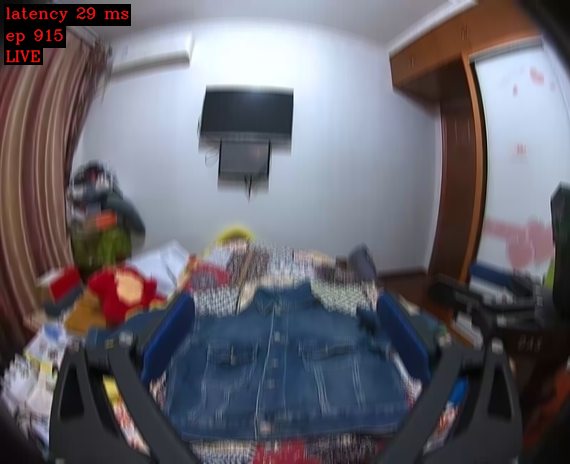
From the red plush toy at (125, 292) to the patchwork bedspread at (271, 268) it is 62.5 centimetres.
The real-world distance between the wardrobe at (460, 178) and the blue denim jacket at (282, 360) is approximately 234.3 centimetres.
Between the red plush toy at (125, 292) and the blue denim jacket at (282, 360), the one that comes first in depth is the blue denim jacket.
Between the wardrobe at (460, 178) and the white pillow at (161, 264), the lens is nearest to the white pillow.
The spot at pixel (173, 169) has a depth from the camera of 163.0 centimetres.
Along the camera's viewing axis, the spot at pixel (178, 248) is 113.9 centimetres out.
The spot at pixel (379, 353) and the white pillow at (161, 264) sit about 107.1 centimetres from each other.
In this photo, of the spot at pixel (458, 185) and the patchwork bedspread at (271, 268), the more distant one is the spot at pixel (458, 185).
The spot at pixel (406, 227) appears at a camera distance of 209.5 centimetres.
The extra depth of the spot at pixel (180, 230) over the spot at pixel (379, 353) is 135.8 centimetres.
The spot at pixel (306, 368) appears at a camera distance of 37.0 centimetres.
